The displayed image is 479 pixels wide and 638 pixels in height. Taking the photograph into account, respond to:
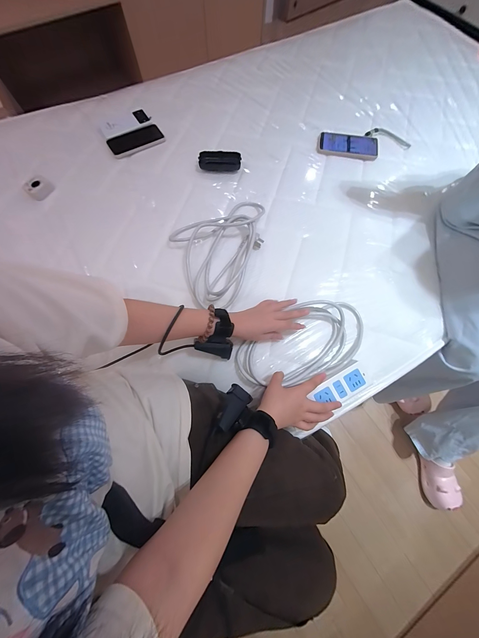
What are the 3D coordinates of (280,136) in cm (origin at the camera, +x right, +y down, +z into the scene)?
(12.4, -55.0, 73.3)

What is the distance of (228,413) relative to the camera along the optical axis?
37.4 cm

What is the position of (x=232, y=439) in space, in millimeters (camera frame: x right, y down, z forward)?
(-11, 179, 361)

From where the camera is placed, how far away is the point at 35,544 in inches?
6.52

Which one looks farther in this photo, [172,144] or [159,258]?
[172,144]

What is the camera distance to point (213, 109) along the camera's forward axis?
786 mm

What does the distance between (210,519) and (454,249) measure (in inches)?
28.54

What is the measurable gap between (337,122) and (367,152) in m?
0.150

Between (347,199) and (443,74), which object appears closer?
(347,199)

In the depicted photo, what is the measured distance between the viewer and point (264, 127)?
2.441 ft

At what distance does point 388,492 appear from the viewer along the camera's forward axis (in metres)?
0.840

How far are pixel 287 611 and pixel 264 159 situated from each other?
0.951 metres

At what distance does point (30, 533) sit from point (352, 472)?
0.927 m

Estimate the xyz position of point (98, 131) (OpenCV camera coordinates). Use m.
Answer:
(-0.425, -0.565, 0.731)

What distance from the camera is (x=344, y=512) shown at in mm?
814

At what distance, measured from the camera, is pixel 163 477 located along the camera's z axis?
325mm

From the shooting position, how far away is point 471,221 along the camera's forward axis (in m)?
0.543

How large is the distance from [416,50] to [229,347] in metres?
1.356

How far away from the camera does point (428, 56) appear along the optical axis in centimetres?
90.8

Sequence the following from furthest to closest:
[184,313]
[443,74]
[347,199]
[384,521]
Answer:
1. [443,74]
2. [384,521]
3. [347,199]
4. [184,313]

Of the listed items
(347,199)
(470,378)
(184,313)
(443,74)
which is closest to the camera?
(184,313)

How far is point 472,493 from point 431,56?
167.6 centimetres
